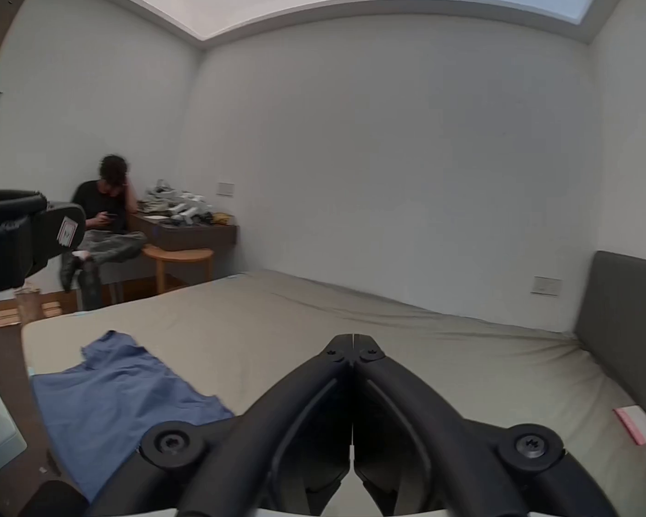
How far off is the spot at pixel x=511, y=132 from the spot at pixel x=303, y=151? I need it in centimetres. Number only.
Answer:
125
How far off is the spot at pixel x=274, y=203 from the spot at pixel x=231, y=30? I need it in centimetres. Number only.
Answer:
158
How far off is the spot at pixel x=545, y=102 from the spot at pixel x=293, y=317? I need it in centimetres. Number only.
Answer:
175
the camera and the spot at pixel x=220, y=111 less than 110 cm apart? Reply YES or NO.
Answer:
NO.
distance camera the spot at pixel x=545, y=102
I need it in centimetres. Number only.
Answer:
89
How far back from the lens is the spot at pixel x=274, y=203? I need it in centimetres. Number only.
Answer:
168
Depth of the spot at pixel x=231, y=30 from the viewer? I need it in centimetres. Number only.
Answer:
153
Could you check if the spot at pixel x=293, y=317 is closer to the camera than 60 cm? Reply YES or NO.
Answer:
NO.
